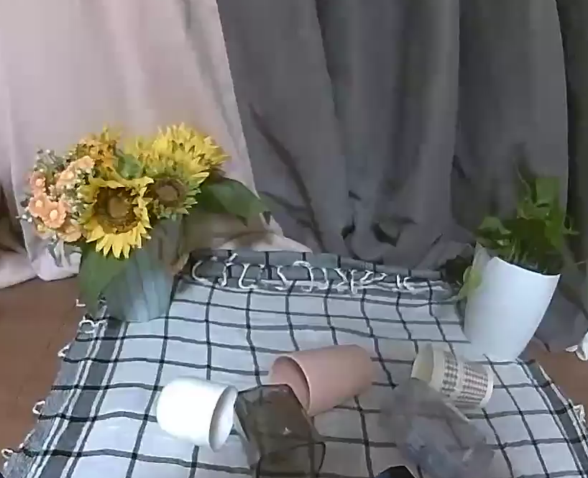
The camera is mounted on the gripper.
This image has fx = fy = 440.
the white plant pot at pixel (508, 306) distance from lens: 58.1 cm
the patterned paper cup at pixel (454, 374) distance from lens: 47.9 cm
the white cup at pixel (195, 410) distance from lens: 37.7 cm
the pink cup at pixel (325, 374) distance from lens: 44.3 cm
